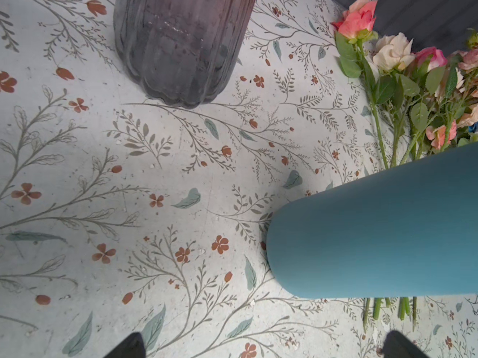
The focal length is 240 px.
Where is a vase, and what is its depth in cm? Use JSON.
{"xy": [178, 30], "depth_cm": 16.7}
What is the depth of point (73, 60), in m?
0.200
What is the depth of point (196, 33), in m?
0.169
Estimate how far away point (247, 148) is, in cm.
27.2
